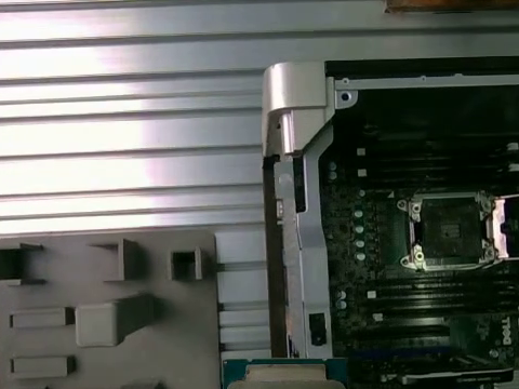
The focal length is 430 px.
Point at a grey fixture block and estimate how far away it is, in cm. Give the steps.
Location: (104, 322)
Endpoints: (110, 301), (118, 344)
Apparent size = √((118 − 110)² + (344 − 301)²) = 44 px
True size ≈ 2.9 cm
Depth = focal length × true size / apparent size = 430 × 2.9 / 44 = 28.3 cm
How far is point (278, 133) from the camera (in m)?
0.316
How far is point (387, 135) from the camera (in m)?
0.409
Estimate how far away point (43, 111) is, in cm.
43.7
